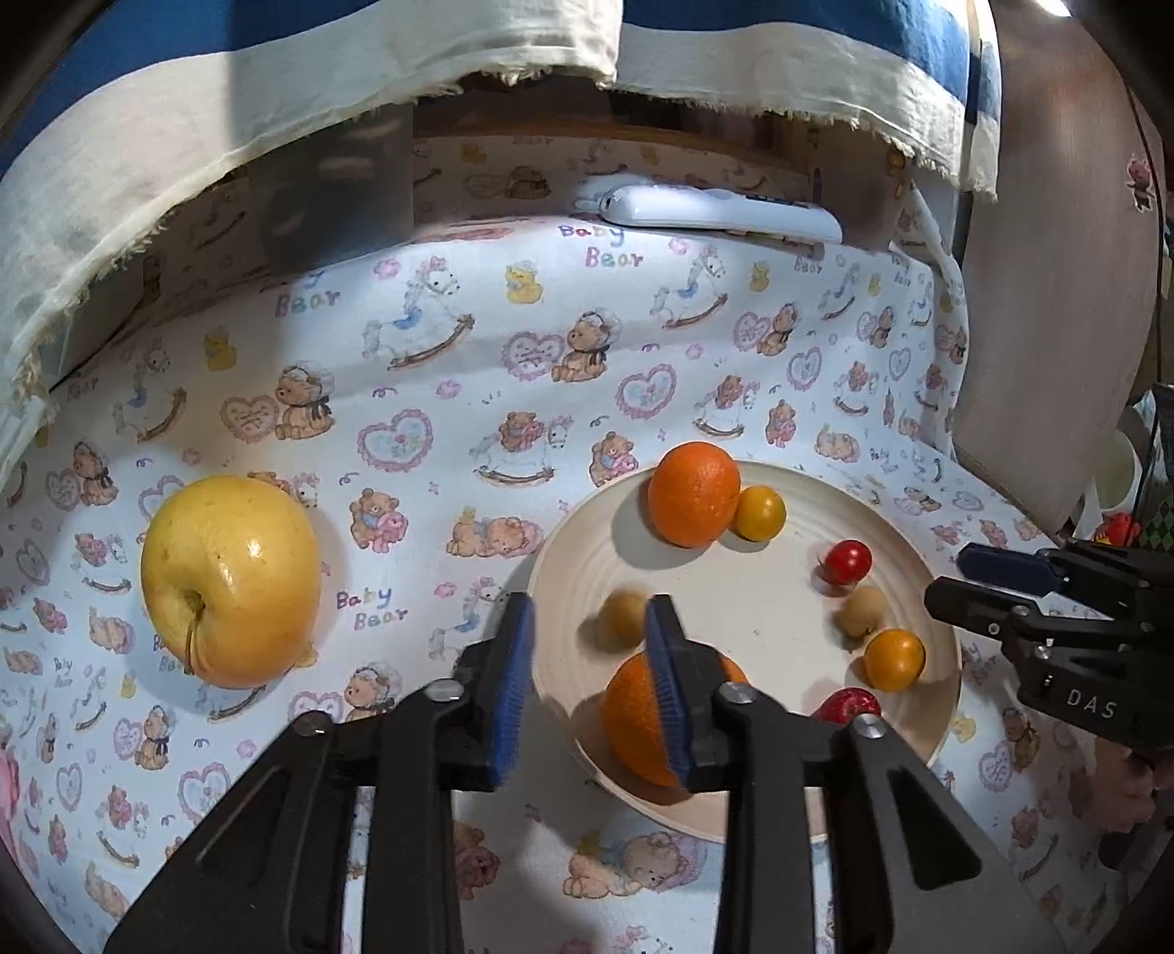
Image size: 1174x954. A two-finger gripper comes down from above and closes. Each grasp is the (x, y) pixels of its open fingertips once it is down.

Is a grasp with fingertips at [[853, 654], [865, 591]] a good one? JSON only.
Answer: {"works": false, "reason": "blocked"}

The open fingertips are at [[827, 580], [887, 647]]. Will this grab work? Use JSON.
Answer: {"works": false, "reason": "blocked"}

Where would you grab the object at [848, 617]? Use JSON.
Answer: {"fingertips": [[821, 626], [894, 613]]}

